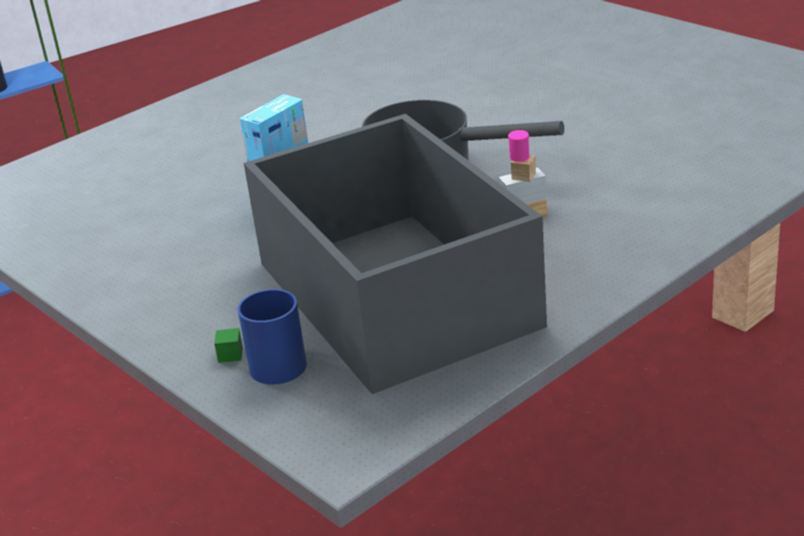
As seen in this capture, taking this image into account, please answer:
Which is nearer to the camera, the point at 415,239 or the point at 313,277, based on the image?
the point at 313,277

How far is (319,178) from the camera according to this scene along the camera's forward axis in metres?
1.868

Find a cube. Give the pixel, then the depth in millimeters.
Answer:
(523, 169), 1893 millimeters

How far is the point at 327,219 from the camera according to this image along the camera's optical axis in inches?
75.05

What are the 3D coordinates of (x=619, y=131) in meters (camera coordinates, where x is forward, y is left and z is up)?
(2.162, -0.368, 0.231)

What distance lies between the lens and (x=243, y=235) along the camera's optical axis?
1.980 m

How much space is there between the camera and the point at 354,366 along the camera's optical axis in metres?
1.635

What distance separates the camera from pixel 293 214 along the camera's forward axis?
1669 millimetres

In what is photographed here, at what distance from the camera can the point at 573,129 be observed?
2187 millimetres

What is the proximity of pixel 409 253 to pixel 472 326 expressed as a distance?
280 millimetres

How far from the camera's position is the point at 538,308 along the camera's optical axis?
1.672 metres

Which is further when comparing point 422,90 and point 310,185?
point 422,90

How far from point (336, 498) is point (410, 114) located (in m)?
0.863

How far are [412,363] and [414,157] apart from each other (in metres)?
0.399

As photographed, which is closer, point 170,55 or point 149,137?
point 149,137

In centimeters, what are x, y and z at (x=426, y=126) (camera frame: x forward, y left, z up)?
(213.9, -4.1, 23.8)

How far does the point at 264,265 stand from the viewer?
74.42 inches

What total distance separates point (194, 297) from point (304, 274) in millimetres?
215
